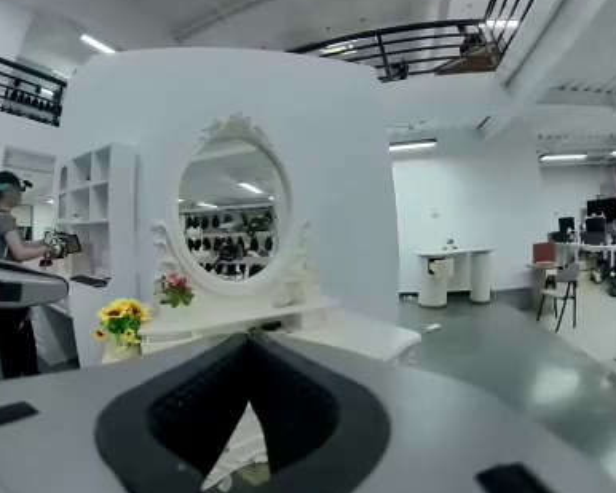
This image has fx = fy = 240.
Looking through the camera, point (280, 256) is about 38.8 in away.
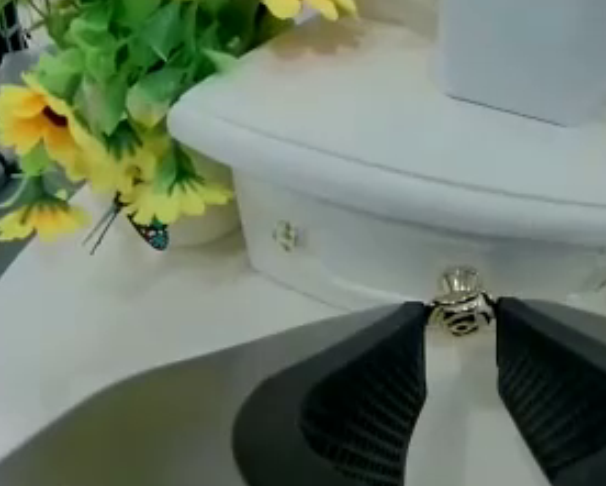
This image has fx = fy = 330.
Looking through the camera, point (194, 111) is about 3.7 in away.
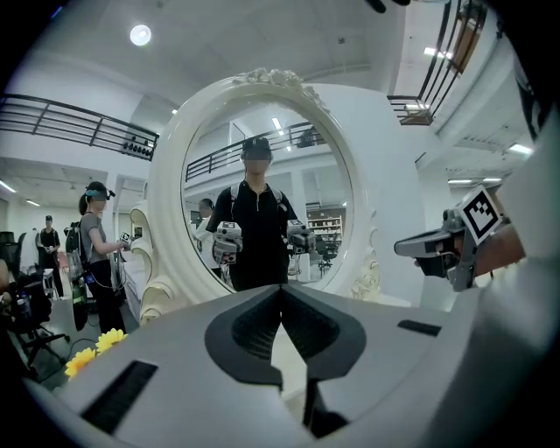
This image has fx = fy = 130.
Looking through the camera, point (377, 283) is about 14.3 in away.
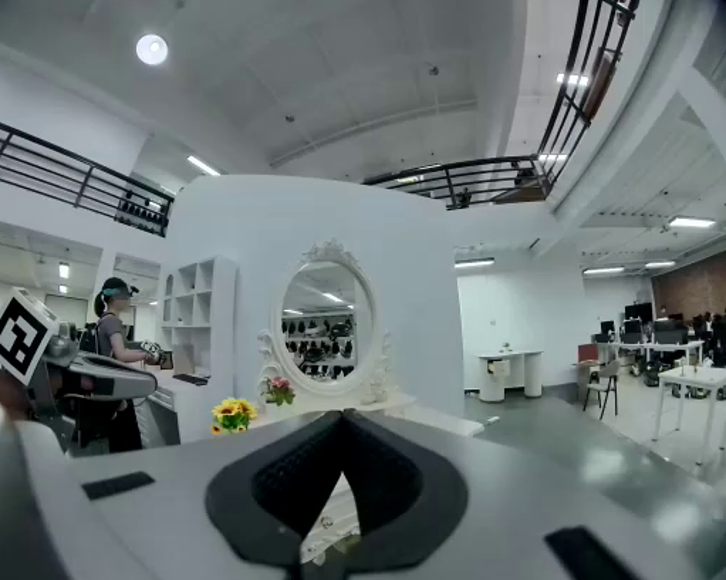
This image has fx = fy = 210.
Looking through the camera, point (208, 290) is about 66.0 in away.
